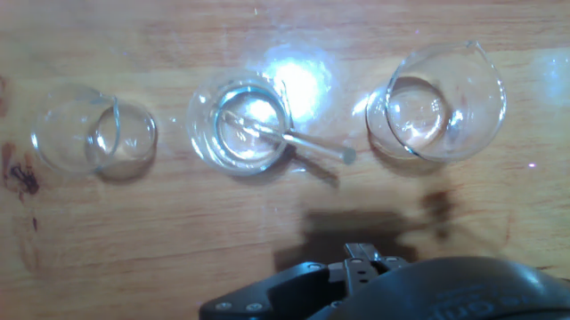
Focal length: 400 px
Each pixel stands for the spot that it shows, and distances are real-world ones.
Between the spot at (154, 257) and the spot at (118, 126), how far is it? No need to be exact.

138 mm

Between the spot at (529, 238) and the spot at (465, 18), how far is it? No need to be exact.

229 mm

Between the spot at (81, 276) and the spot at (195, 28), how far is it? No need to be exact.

281 mm

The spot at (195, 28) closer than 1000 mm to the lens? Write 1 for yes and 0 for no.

1

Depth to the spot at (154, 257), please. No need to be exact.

417 mm

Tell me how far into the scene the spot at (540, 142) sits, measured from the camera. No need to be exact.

402 mm

